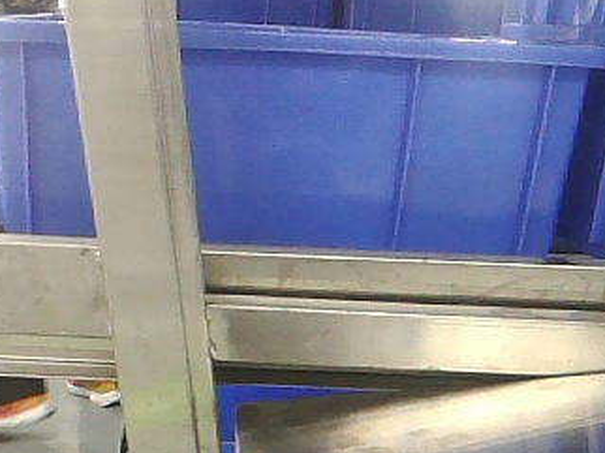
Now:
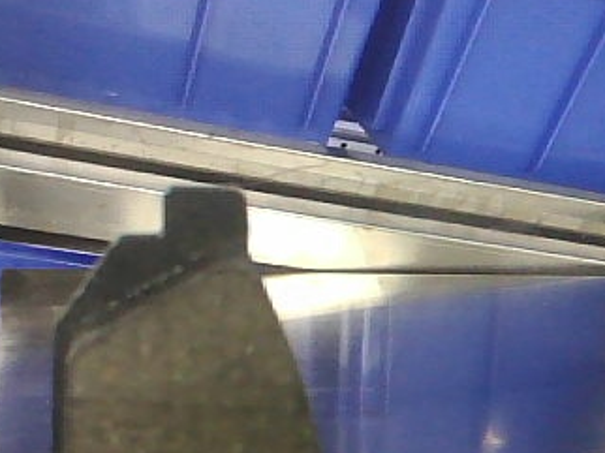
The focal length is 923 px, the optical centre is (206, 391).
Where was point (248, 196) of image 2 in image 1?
[470, 310]
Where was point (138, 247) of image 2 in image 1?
moved
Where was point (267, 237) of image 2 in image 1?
[494, 346]
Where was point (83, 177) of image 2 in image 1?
[307, 308]
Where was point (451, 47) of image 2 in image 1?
out of view
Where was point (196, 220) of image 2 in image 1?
moved
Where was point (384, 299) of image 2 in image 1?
out of view
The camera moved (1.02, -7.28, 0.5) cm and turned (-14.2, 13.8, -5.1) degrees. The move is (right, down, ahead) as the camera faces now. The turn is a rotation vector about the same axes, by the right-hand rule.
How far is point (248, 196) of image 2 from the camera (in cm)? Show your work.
In image 1: (470, 310)
Lens distortion: small
Without the rotation = (470, 310) rotated by (14.2, -13.8, 5.1) degrees = (264, 92)
Shift in y = 92 - 196 = -104 px
Pixels from centre = 92 - 391 = -299 px
Depth = (focal length * move down - pixels from centre * move ahead) / shift = (923 * (-7.28) - (-299) * 0.5) / (-104) = (-6719.44 - (-149.5)) / (-104) = -6569.94 / (-104) = 63.2 cm
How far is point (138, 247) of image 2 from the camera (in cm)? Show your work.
In image 1: it moved, so can't triangulate
Estimated depth: about 11.4 cm
